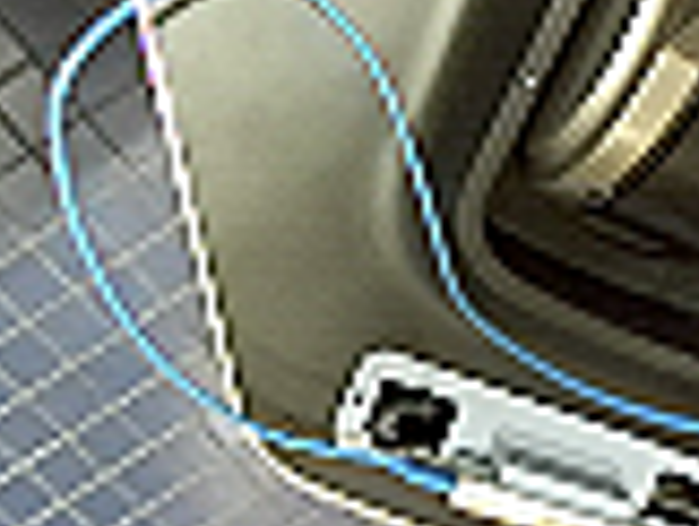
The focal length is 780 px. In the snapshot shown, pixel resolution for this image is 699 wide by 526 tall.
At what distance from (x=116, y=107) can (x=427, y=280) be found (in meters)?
0.39

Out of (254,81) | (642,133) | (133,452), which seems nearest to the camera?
(642,133)

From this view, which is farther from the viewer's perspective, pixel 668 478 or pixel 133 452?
pixel 133 452

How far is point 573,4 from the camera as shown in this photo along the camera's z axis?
0.29 metres

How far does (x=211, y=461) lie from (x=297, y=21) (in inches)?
20.42

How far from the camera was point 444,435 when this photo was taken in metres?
0.36

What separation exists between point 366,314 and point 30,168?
411mm

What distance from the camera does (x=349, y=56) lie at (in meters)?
0.33

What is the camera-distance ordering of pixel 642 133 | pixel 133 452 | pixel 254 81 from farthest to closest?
pixel 133 452
pixel 254 81
pixel 642 133

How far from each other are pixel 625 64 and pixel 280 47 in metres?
0.14

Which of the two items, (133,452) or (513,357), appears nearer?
(513,357)

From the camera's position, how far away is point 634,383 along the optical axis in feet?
1.19

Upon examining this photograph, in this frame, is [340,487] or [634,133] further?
[340,487]

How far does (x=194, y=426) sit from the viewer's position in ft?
2.39

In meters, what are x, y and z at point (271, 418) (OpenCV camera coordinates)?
(-0.035, 0.072, 0.357)

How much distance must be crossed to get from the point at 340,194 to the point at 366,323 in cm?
5.9

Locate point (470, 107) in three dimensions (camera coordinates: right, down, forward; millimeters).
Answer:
(50, -64, 322)

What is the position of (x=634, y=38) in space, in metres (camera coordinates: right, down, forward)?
(0.094, -0.074, 0.253)

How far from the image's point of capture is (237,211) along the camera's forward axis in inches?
13.25

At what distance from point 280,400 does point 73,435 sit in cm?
43.8

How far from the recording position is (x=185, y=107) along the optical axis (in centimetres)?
32.5

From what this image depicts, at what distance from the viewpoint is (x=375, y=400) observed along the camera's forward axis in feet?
1.16

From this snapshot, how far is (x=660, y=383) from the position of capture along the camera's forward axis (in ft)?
1.19
